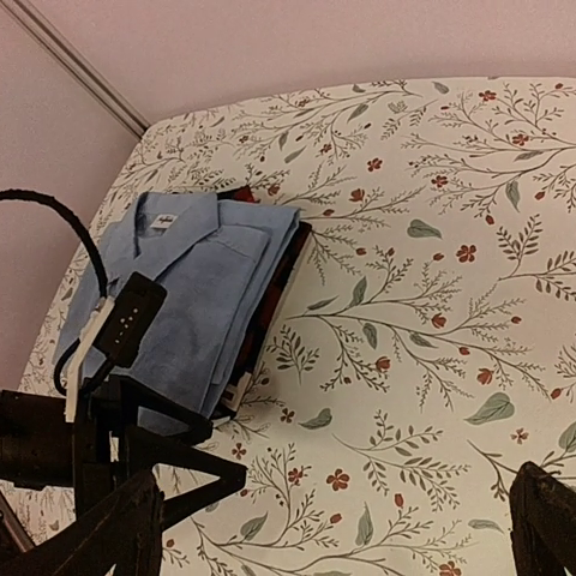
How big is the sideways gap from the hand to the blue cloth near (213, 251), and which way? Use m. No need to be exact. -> Left: 0.11 m
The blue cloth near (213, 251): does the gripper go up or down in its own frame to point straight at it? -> Down
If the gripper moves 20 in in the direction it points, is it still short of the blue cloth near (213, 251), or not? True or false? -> False
